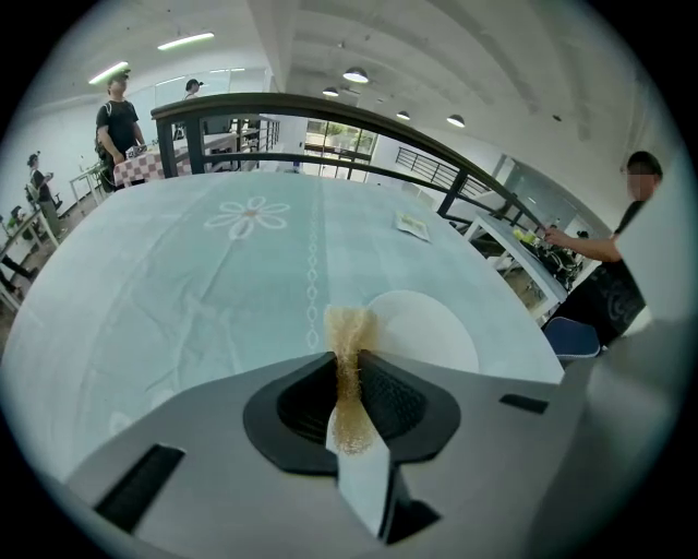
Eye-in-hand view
[request] What's the range from the camera to the point at (428,230)?
[reply] It's roughly 38.4 centimeters from the lens.
[request] What's the range from the camera to the point at (445,155)?
[reply] It's roughly 65.9 centimeters from the lens.
[request] What's the range from the camera to the point at (286,368)?
[reply] It's roughly 8.1 centimeters from the lens.
[request] What's the range from the camera to the point at (241,216)?
[reply] It's roughly 25.3 centimeters from the lens.
[request] What's the range from the camera to the point at (373,205)?
[reply] It's roughly 40.7 centimeters from the lens.
